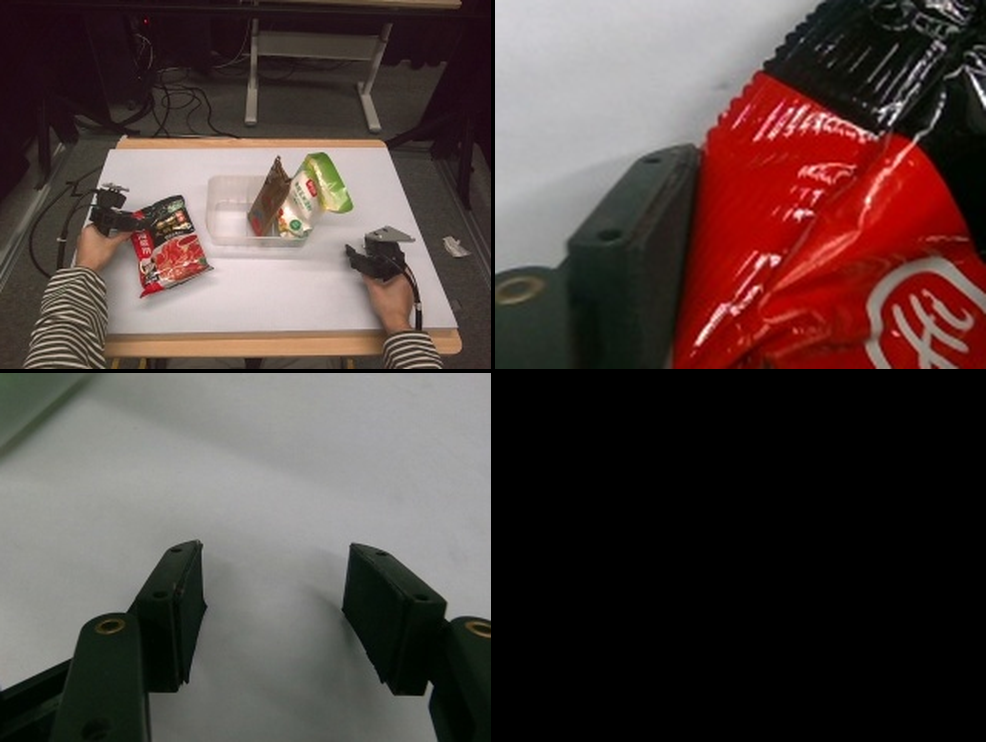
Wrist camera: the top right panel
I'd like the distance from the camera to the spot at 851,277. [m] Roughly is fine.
Around 0.08 metres.
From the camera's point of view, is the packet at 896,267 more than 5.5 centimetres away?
Yes
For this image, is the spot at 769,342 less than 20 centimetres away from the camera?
Yes
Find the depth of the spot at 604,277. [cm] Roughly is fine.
Looks like 7 centimetres.
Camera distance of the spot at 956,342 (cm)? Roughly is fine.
Around 8 centimetres.
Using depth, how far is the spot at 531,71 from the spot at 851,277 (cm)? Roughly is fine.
Best guess: 8 centimetres.
